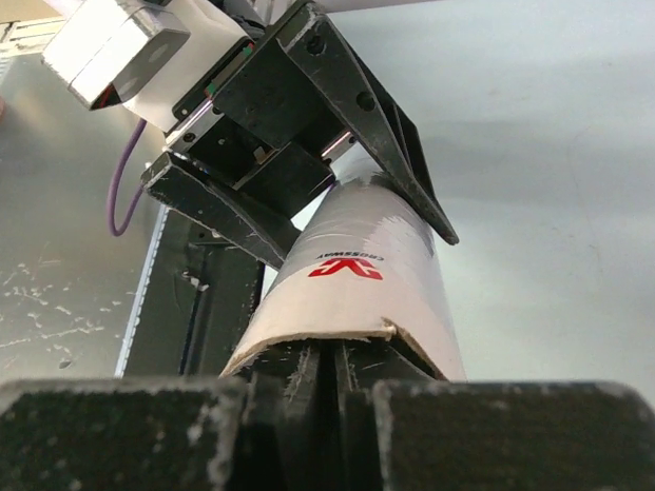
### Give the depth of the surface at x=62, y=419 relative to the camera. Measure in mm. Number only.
33

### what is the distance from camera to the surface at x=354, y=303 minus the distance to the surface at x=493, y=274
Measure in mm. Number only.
-305

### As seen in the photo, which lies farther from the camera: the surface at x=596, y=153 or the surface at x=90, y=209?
surface at x=90, y=209

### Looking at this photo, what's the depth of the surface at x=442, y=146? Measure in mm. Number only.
485

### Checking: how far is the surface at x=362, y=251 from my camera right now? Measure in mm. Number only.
135

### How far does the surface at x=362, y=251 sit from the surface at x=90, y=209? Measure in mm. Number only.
500

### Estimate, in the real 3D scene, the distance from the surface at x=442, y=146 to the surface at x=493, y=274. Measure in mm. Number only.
154

